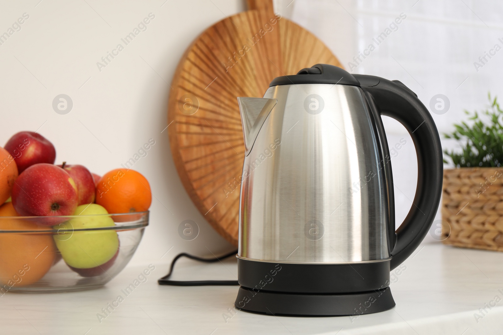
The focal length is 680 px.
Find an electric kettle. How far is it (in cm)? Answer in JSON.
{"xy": [329, 192], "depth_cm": 65.2}
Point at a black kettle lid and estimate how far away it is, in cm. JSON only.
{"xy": [317, 77], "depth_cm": 67.3}
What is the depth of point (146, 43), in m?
1.00
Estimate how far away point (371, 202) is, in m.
0.67
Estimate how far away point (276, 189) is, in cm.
66.1
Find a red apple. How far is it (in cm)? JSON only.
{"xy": [45, 192], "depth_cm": 75.0}
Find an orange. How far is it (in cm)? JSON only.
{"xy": [124, 191], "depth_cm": 82.7}
